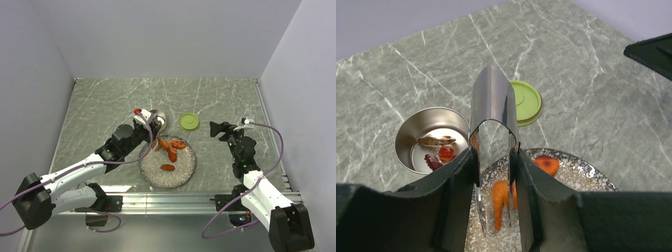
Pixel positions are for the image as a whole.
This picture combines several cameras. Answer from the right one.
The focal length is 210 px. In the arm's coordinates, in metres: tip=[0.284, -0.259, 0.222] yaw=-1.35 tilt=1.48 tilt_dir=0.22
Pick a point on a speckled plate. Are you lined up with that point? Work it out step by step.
Speckled plate: pixel (583, 176)
Where the gripper would land, going straight down: (491, 211)
Offset right in the image ≈ 0.154 m
Offset up in the image ≈ 0.060 m
Image right, in the arm's axes = (cos(yaw), sin(yaw)) = (cos(-1.35), sin(-1.35)) = (0.219, -0.976)
Image up, in the arm's axes = (-sin(yaw), cos(yaw)) = (0.976, 0.219)
Move = offset right × image right + offset up × image up = 0.154 × (0.219, -0.976) + 0.060 × (0.976, 0.219) = (0.092, -0.137) m
Goal = tip + move = (0.284, -0.259) + (0.092, -0.137) = (0.376, -0.396) m
Distance to move = √(0.092² + (-0.137)²) = 0.165 m
Lined up (within 0.02 m)? 0.165 ≥ 0.02, so no
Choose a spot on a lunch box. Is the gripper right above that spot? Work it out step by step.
Lunch box: pixel (407, 138)
Where the gripper would land, going straight down: (491, 211)
Offset right in the image ≈ -0.141 m
Offset up in the image ≈ 0.100 m
Image right, in the arm's axes = (cos(yaw), sin(yaw)) = (cos(-1.35), sin(-1.35)) = (0.219, -0.976)
Image up, in the arm's axes = (-sin(yaw), cos(yaw)) = (0.976, 0.219)
Move = offset right × image right + offset up × image up = -0.141 × (0.219, -0.976) + 0.100 × (0.976, 0.219) = (0.067, 0.160) m
Goal = tip + move = (0.284, -0.259) + (0.067, 0.160) = (0.351, -0.099) m
Distance to move = √(0.067² + 0.160²) = 0.173 m
Lined up (within 0.02 m)? 0.173 ≥ 0.02, so no
